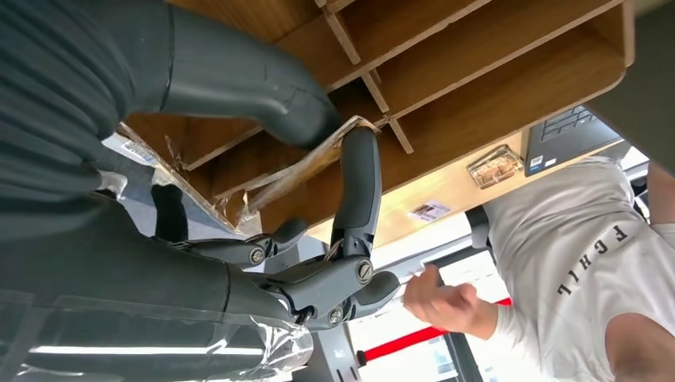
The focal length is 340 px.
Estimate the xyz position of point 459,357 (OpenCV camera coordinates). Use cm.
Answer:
(108.7, 142.6, 299.4)

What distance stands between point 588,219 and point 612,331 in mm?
228

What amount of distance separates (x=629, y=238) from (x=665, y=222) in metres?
0.067

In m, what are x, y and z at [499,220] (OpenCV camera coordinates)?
(0.402, 0.060, 0.841)

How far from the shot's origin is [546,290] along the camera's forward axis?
74.0 cm

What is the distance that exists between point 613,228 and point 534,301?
224mm

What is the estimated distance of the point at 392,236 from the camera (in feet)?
2.072

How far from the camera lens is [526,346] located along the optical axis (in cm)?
73.5

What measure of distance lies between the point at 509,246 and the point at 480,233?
114 mm

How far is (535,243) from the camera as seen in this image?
780 millimetres

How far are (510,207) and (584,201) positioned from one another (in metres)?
0.146

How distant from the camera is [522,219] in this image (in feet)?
2.609

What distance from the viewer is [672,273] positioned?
65.8 cm

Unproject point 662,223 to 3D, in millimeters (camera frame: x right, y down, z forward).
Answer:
(663, 56, 689)

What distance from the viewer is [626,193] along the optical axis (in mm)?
754

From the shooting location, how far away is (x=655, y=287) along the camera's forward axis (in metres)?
0.660

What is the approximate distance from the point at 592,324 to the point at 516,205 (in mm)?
279

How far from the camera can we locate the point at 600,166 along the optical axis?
749mm
